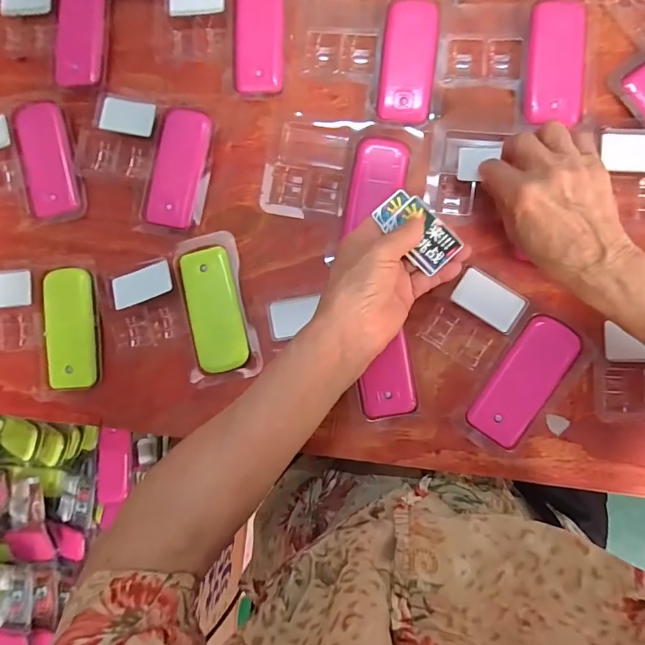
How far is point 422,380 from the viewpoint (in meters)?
0.353

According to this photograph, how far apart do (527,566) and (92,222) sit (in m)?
0.439

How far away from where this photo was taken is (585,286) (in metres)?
0.264

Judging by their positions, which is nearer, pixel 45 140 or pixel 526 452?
pixel 526 452

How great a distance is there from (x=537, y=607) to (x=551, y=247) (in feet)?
0.698

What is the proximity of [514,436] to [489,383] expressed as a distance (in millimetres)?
43

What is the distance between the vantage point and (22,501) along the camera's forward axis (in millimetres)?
623

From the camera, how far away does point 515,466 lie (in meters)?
0.337

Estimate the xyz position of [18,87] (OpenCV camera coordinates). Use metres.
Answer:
(-0.308, -0.242, 0.447)

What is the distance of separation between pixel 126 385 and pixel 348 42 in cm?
36.3

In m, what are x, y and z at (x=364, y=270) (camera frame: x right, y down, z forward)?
(0.027, -0.033, 0.259)

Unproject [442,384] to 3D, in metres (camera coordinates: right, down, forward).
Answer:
(0.103, 0.051, 0.351)

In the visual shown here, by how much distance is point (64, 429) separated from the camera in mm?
603

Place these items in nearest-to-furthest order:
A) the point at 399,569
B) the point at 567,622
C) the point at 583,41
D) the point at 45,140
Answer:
the point at 567,622, the point at 399,569, the point at 583,41, the point at 45,140

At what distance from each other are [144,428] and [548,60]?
0.471 metres

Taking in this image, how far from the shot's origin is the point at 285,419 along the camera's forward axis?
10.48 inches

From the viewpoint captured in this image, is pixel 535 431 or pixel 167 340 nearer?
pixel 535 431

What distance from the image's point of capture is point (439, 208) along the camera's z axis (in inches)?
13.56

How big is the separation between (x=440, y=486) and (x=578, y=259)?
0.236 meters

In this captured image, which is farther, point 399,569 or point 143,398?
point 143,398

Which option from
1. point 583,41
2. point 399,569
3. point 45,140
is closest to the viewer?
point 399,569

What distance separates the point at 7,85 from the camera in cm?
44.7

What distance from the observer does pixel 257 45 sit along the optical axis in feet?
1.217
